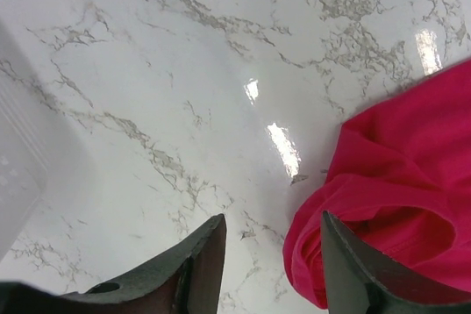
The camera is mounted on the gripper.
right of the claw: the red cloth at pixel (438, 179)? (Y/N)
Y.
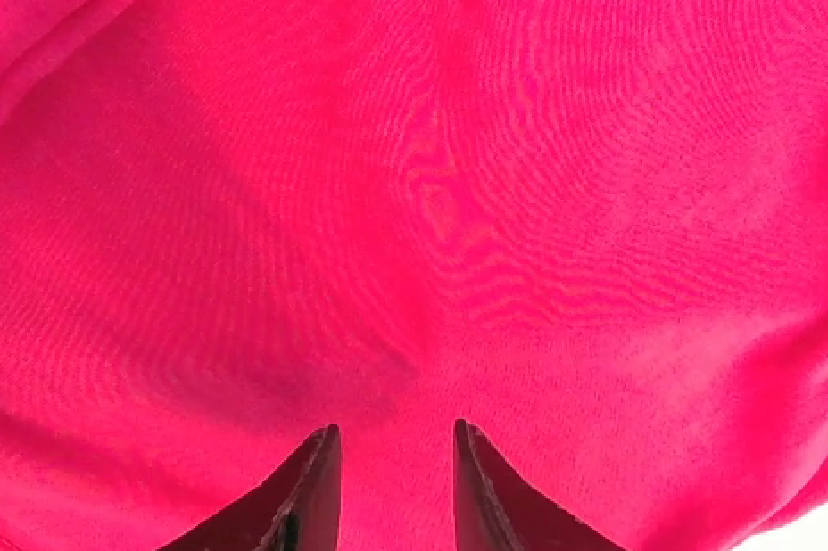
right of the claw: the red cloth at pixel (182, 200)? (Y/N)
N.
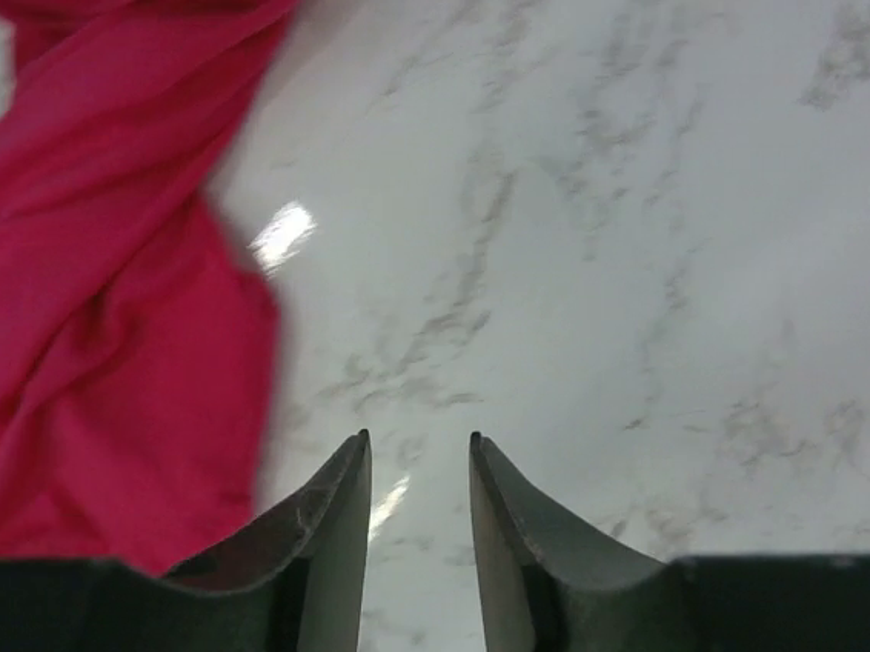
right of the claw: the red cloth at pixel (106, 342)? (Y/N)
N.
